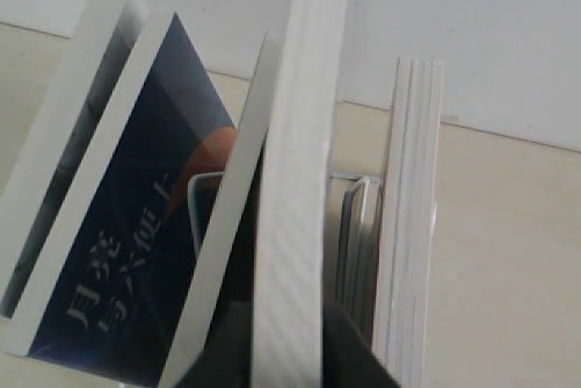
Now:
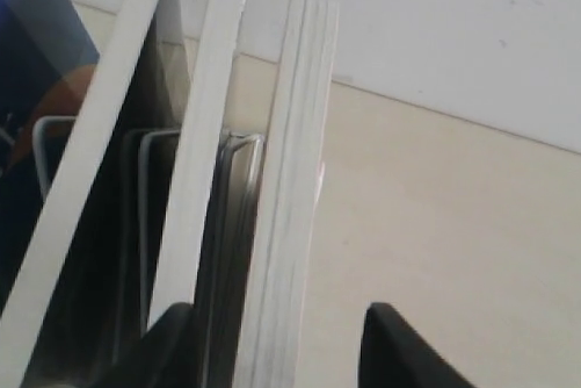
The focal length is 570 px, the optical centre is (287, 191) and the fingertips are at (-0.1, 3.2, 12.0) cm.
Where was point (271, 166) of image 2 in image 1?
[389, 210]
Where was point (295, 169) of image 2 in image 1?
[410, 210]
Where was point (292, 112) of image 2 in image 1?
[407, 159]
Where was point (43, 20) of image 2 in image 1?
[188, 95]
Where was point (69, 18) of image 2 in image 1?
[207, 90]
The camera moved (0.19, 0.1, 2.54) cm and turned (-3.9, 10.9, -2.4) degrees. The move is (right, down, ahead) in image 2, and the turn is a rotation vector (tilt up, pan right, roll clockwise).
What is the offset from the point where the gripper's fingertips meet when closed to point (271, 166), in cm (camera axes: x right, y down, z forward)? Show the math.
Same point in image 1: (389, 210)
Lens distortion: small
Without the rotation = (389, 210) rotated by (3.9, -10.9, 2.4) degrees = (279, 173)
Parallax in x = 279 − 271 = 8 px, too small to triangulate
Depth by eye ≈ 16.5 cm
Right of the camera = (x − centre x) × depth ÷ focal length = (271 − 287) × 16.5 ÷ 570 = -0.5 cm
Down from the camera = (y − centre y) × depth ÷ focal length = (166 − 191) × 16.5 ÷ 570 = -0.7 cm
From the fingertips = (right, down, depth) − fingertips = (-0.5, -0.7, 16.5) − (-0.1, 3.2, 12.0) = (-0.4, -3.9, 4.5) cm
Between the fingers? no
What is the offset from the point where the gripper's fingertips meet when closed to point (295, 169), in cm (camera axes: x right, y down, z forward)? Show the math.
Same point in image 1: (410, 210)
Lens distortion: small
Without the rotation = (410, 210) rotated by (3.9, -10.9, 2.4) degrees = (300, 174)
Parallax in x = 300 − 295 = 5 px, too small to triangulate
Depth by eye ≈ 16.5 cm
Right of the camera = (x − centre x) × depth ÷ focal length = (295 − 287) × 16.5 ÷ 570 = 0.2 cm
Down from the camera = (y − centre y) × depth ÷ focal length = (169 − 191) × 16.5 ÷ 570 = -0.6 cm
From the fingertips = (right, down, depth) − fingertips = (0.2, -0.6, 16.5) − (-0.1, 3.2, 12.0) = (0.3, -3.8, 4.5) cm
Between the fingers? no
